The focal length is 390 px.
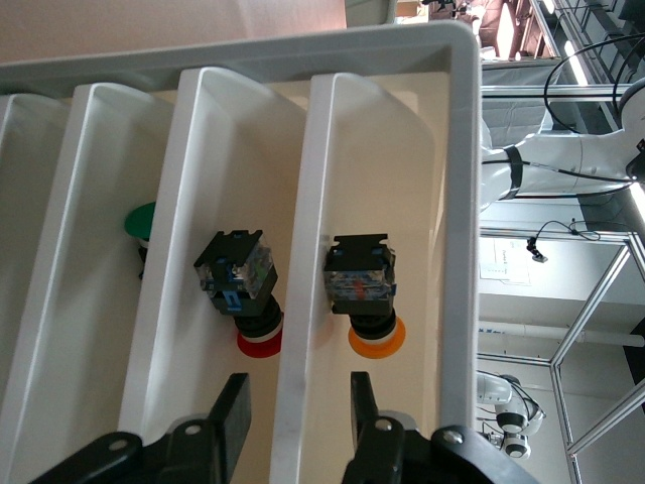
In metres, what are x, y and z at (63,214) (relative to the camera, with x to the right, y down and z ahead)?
(-0.136, -0.017, 0.201)

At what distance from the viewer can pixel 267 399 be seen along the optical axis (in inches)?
9.97

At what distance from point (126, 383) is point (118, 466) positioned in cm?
7.8

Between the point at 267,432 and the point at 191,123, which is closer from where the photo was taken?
the point at 191,123

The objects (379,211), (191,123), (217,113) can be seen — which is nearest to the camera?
(191,123)

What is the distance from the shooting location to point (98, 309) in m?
0.225

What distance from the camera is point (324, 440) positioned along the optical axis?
19.0 cm

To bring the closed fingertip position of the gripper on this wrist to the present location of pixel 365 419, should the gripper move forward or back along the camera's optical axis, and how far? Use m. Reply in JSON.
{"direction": "back", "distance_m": 0.043}

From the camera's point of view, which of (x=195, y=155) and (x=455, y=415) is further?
(x=195, y=155)

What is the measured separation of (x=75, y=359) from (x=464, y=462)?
0.674ft

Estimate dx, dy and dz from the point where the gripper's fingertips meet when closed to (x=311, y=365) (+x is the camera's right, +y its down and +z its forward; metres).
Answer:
(0.004, -0.011, 0.003)

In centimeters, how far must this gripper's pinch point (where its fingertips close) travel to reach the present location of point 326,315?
4.1

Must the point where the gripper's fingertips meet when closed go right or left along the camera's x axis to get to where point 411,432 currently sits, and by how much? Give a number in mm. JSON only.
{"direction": "right", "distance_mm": 37}

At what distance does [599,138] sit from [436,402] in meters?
0.736

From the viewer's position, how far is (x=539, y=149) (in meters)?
0.687

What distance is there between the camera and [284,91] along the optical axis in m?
0.210

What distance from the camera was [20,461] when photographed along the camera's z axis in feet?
0.606

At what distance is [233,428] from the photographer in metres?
0.134

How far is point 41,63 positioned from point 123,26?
153 mm

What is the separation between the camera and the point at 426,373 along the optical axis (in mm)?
166

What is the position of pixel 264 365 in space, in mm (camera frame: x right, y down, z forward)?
(-41, 80, 262)

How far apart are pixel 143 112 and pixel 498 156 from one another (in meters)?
0.621

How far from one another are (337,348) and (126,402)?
10.4 cm

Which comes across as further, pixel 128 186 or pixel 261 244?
pixel 128 186

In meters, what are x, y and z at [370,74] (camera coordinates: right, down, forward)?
(0.022, -0.085, 0.191)

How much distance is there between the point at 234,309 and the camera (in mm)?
224

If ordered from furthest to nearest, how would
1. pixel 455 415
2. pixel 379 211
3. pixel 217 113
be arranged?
1. pixel 379 211
2. pixel 217 113
3. pixel 455 415
